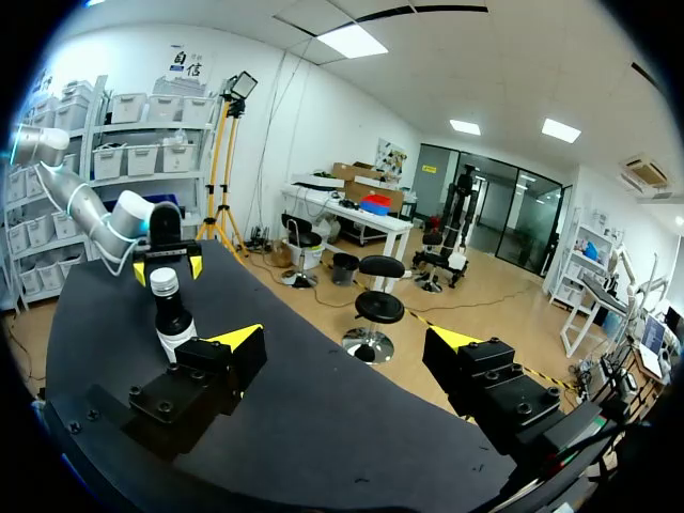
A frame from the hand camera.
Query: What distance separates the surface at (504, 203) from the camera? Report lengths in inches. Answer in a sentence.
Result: The surface at (504, 203) appears at a camera distance of 152.0 in.
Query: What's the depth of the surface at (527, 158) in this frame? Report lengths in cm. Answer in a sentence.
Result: The estimated depth of the surface at (527, 158) from the camera is 326.0 cm.
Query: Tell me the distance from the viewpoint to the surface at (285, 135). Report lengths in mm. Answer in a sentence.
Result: The surface at (285, 135) has a depth from the camera of 2335 mm.
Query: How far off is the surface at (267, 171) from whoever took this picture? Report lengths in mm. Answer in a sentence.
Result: The surface at (267, 171) has a depth from the camera of 2385 mm.
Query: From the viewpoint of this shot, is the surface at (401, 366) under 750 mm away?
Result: No.
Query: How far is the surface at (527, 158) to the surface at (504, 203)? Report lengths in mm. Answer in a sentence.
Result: The distance of the surface at (527, 158) from the surface at (504, 203) is about 1170 mm.
